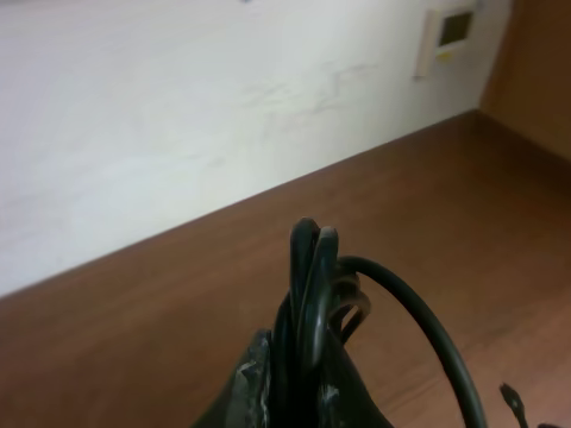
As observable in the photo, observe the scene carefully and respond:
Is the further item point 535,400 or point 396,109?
point 396,109

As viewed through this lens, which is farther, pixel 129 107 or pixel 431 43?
pixel 431 43

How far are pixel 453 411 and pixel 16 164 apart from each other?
59.4 centimetres

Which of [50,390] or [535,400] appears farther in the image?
[50,390]

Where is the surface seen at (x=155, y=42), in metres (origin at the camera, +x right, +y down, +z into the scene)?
(-0.156, -0.206, 0.469)

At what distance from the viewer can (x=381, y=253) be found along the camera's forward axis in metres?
0.60

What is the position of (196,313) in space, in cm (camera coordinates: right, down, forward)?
(-12.3, 13.8, 54.3)

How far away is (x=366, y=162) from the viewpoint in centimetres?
76.6

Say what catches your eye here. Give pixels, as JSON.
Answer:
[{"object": "cables", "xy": [311, 272]}]

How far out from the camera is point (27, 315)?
0.55 m

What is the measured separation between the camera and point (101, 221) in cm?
58.3

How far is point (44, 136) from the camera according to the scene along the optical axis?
18.53 inches

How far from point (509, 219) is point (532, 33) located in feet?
1.29

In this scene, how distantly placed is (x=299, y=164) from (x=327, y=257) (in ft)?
2.08

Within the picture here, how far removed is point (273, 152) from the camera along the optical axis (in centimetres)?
66.9

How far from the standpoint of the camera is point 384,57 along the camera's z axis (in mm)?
663

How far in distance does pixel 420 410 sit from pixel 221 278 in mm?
318

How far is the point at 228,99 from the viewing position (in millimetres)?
564
